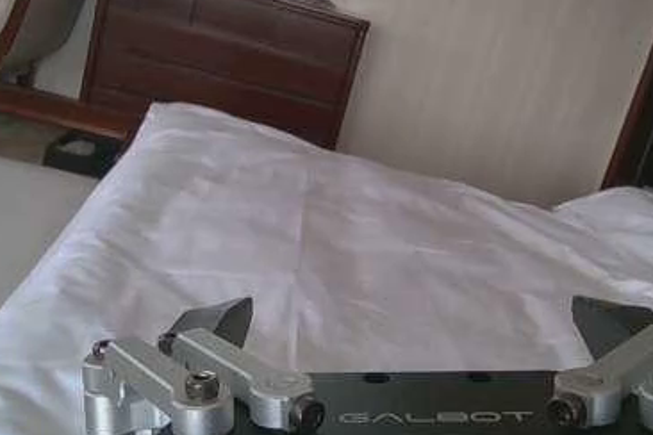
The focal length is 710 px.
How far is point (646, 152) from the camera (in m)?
3.764
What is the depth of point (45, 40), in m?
3.064
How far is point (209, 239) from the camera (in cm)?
102.2
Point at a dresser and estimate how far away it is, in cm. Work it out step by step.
Location: (181, 34)
Edges: (93, 28), (353, 74)
Apparent size = √((353 − 93)² + (74 − 28)²) = 264 px
Actual size ≈ 113.7 cm
Depth = focal length × actual size ÷ apparent size = 710 × 113.7 ÷ 264 = 305.8 cm
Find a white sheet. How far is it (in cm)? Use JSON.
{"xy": [375, 266], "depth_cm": 109.4}
